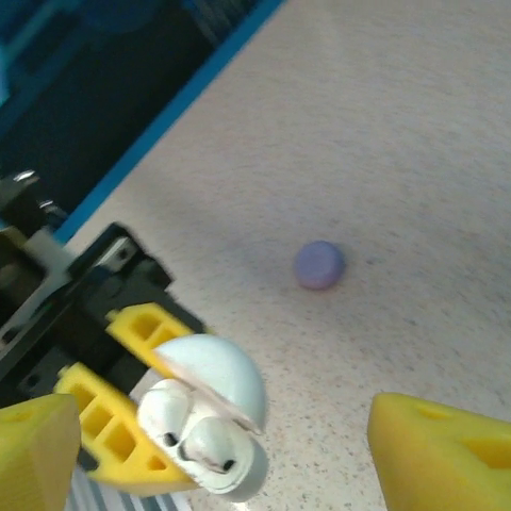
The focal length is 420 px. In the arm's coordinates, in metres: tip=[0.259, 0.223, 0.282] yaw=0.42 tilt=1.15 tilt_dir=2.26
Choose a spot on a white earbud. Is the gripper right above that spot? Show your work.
White earbud: at (207, 446)
Going straight down, the gripper lands at: (428, 503)
Offset right in the picture ≈ -0.023 m
Offset up in the picture ≈ 0.000 m
Picture right, in the arm's axes = (cos(yaw), sin(yaw)) = (cos(0.42), sin(0.42)) = (0.913, 0.408)
Picture up, in the arm's axes = (-sin(yaw), cos(yaw)) = (-0.408, 0.913)
Move = offset right × picture right + offset up × picture up = -0.023 × (0.913, 0.408) + 0.000 × (-0.408, 0.913) = (-0.021, -0.009) m
Goal = tip + move = (0.259, 0.223) + (-0.021, -0.009) = (0.238, 0.214) m
Distance to move = √((-0.021)² + (-0.009)²) = 0.023 m
Lined up (within 0.02 m)? 0.023 ≥ 0.02, so no
